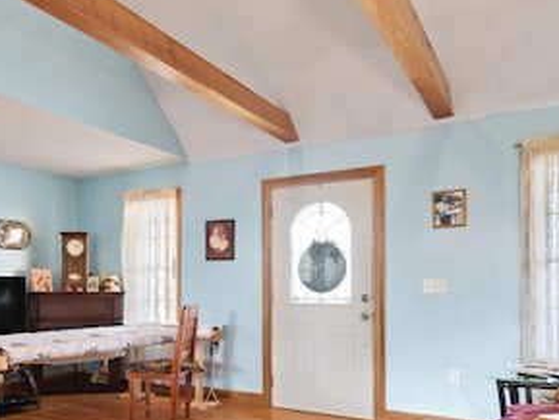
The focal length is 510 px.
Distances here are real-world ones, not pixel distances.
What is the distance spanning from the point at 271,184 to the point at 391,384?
210cm

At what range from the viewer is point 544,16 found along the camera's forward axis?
151 inches

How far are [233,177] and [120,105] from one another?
1.31m

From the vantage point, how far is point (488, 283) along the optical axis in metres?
4.23

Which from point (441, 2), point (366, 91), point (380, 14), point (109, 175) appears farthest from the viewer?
point (109, 175)

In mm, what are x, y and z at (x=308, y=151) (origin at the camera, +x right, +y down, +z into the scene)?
(216, -502, 4972)

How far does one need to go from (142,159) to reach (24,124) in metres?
1.52

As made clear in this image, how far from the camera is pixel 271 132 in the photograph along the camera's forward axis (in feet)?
15.2

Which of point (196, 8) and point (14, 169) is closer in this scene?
point (196, 8)

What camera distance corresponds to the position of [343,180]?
478 centimetres

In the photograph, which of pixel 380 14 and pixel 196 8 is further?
pixel 196 8

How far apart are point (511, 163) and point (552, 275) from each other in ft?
2.85

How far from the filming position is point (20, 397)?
4303mm

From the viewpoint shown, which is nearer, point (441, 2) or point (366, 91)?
point (441, 2)

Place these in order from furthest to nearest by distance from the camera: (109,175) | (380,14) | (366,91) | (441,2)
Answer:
(109,175), (366,91), (441,2), (380,14)

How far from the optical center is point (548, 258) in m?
4.08

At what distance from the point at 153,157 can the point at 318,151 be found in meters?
1.67

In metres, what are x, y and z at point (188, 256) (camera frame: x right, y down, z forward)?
(-0.98, 0.50, 5.30)

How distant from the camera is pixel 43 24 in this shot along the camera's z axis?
3800mm

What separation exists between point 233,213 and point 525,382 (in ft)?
9.61

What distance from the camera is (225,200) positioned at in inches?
206

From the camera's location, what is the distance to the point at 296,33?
4181 mm

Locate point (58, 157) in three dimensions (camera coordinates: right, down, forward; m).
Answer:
(-2.26, -0.54, 4.99)
